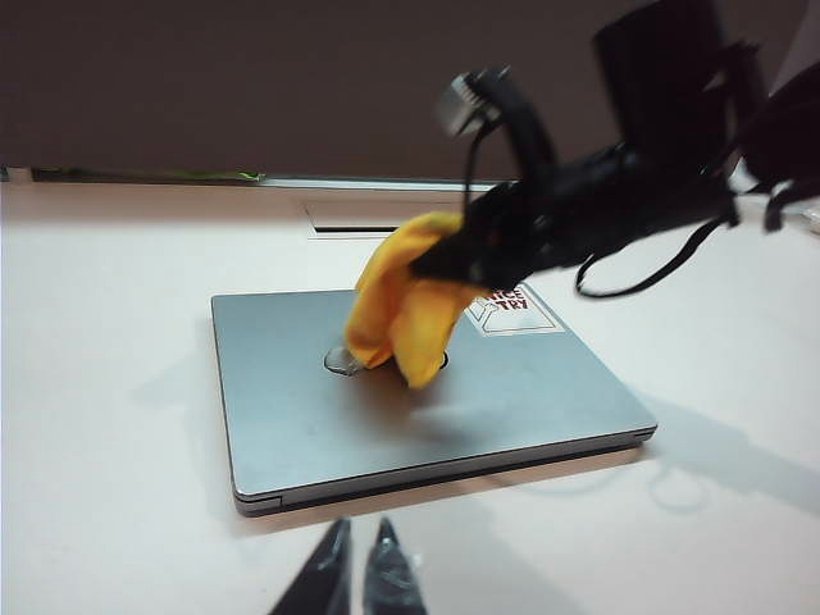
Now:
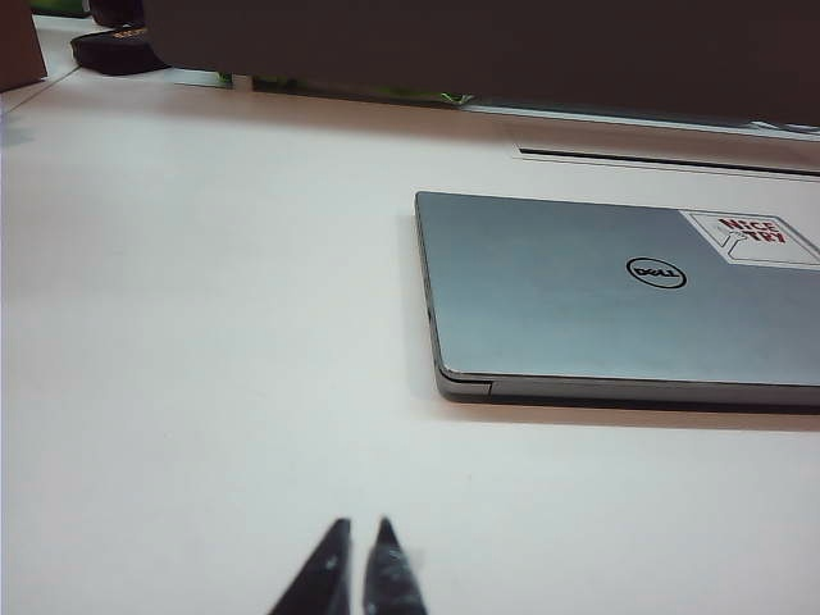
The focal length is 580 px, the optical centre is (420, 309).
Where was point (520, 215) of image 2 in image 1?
[311, 311]
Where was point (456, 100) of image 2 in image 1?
[253, 177]
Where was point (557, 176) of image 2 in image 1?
[350, 255]
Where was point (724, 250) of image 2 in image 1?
[479, 324]
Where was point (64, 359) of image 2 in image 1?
out of view
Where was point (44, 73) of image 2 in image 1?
out of view
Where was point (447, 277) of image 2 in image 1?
[241, 391]
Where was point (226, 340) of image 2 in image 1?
[19, 494]
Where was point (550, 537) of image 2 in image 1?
out of view
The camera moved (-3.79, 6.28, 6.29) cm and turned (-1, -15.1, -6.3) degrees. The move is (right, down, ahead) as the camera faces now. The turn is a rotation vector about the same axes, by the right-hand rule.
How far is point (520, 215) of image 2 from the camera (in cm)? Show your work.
Same point in image 1: (311, 311)
Lens distortion: small
With the camera's turn undone = (311, 311) rotated by (1, 15.1, 6.3) degrees = (466, 297)
Shift in y = 297 - 215 = 82 px
Pixels from centre = 297 - 309 = -12 px
Depth = (focal length × move down - pixels from centre × move ahead) / shift = (580 × 6.28 - (-12) × 6.29) / 82 = (3642.4 - (-75.48)) / 82 = 3717.88 / 82 = 45.3 cm
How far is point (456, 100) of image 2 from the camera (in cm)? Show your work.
Same point in image 1: (253, 177)
Lens distortion: small
With the camera's turn undone = (253, 177) rotated by (1, 15.1, 6.3) degrees = (425, 162)
Shift in y = 162 - 100 = 62 px
Pixels from centre = 162 - 309 = -147 px
Depth = (focal length × move down - pixels from centre × move ahead) / shift = (580 × 6.28 - (-147) × 6.29) / 62 = (3642.4 - (-924.63)) / 62 = 4567.03 / 62 = 73.7 cm
